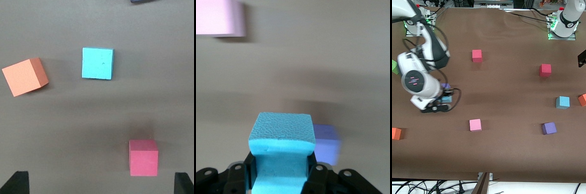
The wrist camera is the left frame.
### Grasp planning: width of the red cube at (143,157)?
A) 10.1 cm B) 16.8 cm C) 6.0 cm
C

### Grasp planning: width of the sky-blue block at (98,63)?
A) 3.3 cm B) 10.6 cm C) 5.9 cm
C

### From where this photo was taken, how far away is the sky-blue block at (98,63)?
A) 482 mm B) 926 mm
A

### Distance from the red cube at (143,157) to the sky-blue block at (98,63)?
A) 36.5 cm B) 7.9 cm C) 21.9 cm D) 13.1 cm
C

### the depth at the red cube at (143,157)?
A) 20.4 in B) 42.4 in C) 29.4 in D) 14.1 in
A

